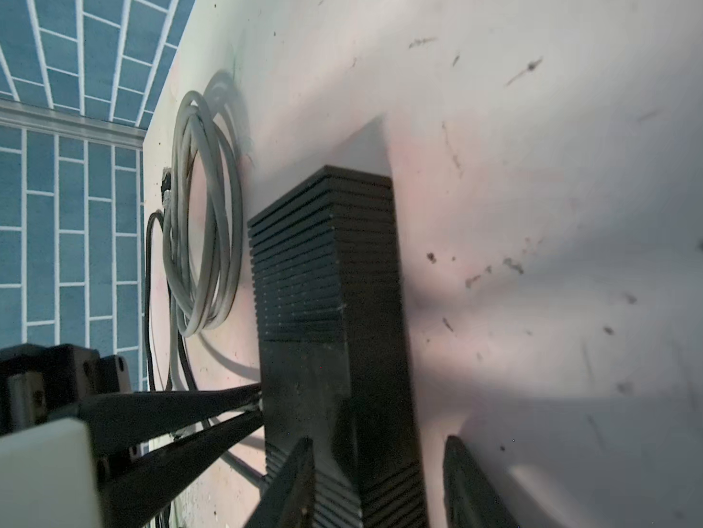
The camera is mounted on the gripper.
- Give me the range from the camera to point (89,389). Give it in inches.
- 5.6 inches.
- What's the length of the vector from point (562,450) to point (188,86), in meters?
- 0.425 meters.
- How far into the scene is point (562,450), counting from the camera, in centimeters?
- 7.0 centimeters.
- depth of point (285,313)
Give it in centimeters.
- 12.1 centimeters.
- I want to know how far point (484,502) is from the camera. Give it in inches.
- 2.6 inches.
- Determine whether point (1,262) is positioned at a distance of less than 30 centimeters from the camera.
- No.
